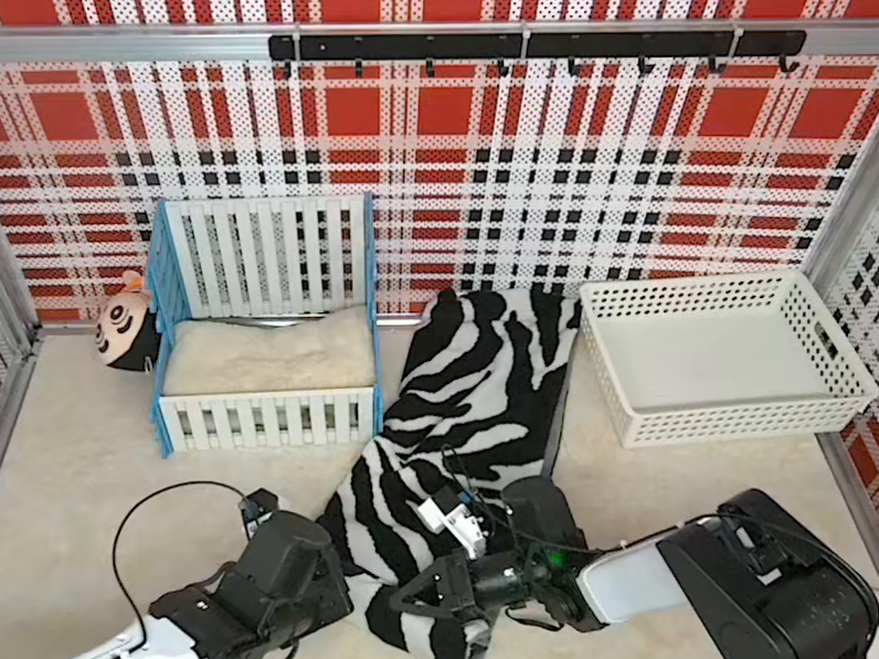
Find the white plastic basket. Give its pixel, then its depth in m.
(789, 373), 1.182 m
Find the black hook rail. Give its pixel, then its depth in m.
(721, 46), 0.906 m
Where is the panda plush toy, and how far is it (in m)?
(126, 333), 1.113 m
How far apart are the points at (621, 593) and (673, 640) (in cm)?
26.3
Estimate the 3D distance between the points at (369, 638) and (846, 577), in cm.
50.4
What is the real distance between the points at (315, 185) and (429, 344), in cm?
28.5
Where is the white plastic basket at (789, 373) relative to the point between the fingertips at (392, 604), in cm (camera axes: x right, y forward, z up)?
58.5, 27.7, 26.8
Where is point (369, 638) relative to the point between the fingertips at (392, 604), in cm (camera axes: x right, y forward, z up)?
-2.6, 0.2, -3.9
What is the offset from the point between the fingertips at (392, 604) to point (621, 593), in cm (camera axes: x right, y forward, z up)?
19.7, -19.4, 5.8
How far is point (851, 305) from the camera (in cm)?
113.2
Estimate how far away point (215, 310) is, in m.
1.25
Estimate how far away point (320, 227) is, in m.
1.15
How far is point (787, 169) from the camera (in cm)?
107.4
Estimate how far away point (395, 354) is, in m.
1.21
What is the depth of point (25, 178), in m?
1.10
